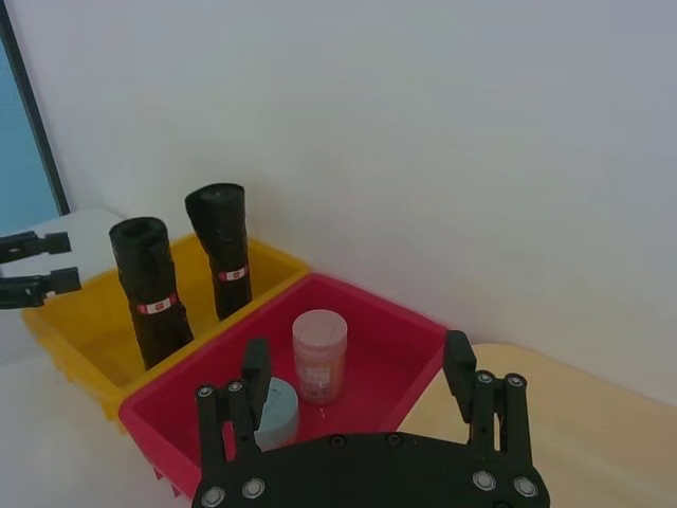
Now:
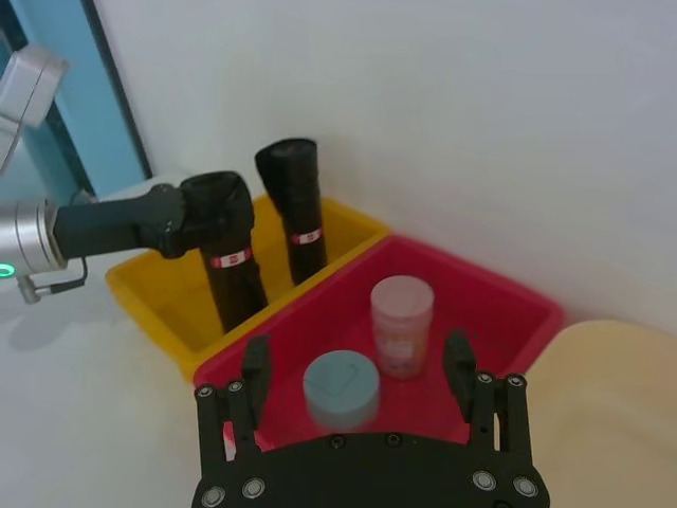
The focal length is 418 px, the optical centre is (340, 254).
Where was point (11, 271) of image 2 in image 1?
out of view
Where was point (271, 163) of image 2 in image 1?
[200, 206]
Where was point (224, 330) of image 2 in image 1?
[147, 366]
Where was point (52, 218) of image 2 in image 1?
out of view
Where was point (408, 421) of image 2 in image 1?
hidden
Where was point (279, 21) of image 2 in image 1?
[211, 78]
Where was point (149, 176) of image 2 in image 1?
[66, 211]
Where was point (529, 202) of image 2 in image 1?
[426, 246]
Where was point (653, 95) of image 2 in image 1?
[508, 167]
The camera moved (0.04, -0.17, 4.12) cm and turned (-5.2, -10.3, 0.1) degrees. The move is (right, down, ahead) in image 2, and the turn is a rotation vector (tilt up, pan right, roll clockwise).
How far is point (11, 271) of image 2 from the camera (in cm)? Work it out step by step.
Same point in image 1: out of view, so can't triangulate
Depth by eye: about 30.4 cm
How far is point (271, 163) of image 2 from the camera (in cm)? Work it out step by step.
Same point in image 1: (200, 206)
Lens distortion: small
With the camera's turn undone = (200, 206) rotated by (5.2, 10.3, -0.1) degrees = (278, 170)
Shift in x = 278 - 271 = 7 px, too small to triangulate
Depth by eye: about 37.3 cm
